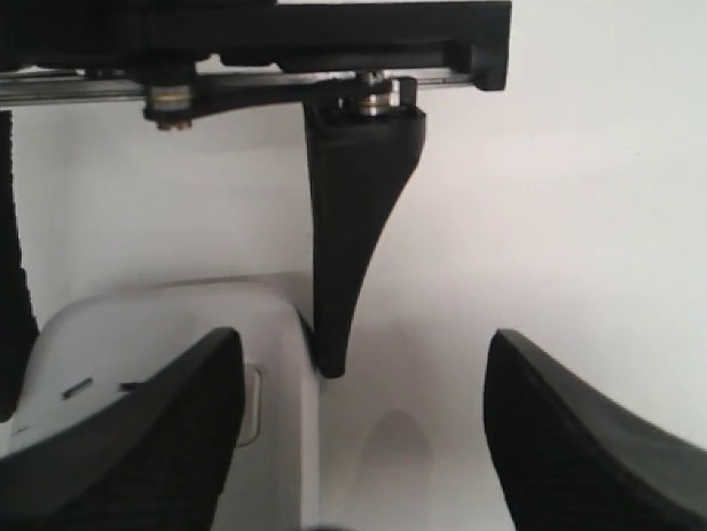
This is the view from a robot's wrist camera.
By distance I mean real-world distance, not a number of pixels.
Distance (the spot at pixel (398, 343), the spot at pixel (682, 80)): 0.134 m
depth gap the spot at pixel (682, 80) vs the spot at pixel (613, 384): 0.036 m
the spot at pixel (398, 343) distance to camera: 0.165 m
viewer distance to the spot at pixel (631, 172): 0.179 m
